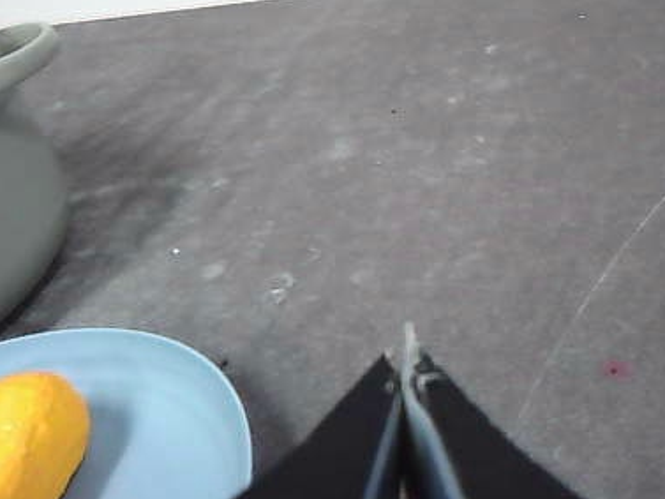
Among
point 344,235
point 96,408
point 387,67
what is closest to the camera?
point 96,408

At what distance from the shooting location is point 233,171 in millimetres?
492

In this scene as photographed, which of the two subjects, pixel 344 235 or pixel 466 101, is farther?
pixel 466 101

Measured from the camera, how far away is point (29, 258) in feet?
1.25

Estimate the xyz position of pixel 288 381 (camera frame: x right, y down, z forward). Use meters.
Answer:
(-0.017, 0.053, 0.324)

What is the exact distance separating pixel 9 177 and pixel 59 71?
390 mm

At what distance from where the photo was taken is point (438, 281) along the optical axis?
35.4 cm

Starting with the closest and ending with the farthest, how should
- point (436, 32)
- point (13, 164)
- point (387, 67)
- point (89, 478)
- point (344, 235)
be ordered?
point (89, 478)
point (13, 164)
point (344, 235)
point (387, 67)
point (436, 32)

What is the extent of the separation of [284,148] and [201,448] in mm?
250

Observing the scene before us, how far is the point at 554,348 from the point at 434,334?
5.0 centimetres

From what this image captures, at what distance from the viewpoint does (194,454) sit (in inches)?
11.54

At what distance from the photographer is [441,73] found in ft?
1.81

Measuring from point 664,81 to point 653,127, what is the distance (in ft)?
0.19

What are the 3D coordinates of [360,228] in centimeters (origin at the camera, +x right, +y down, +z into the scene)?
(1.4, -1.1, 40.6)

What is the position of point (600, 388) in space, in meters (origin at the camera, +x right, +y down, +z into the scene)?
(0.096, 0.050, 0.280)

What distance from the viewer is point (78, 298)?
41.0cm

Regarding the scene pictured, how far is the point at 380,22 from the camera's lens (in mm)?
670

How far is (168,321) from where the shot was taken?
1.238 feet

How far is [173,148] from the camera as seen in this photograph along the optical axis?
0.54m

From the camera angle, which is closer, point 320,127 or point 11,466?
point 11,466

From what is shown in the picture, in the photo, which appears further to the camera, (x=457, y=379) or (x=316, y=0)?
(x=316, y=0)

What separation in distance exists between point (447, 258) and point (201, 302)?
0.12m

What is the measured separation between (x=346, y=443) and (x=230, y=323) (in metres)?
0.27
